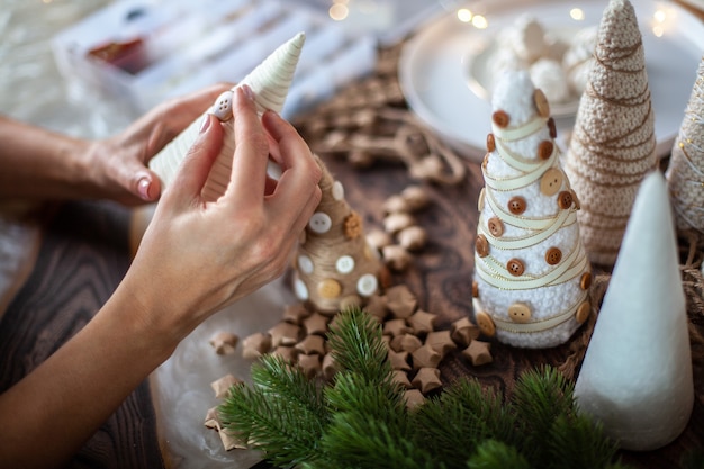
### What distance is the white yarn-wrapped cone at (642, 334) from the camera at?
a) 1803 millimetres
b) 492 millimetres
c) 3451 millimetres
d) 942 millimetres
b

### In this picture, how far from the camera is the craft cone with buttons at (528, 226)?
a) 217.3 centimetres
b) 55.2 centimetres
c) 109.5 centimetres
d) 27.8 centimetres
b

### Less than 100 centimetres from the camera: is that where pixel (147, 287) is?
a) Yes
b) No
a

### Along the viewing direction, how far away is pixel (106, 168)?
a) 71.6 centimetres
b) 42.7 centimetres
a

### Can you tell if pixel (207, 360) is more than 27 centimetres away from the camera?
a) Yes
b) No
a

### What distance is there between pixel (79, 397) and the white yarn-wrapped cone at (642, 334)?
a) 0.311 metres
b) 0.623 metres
a

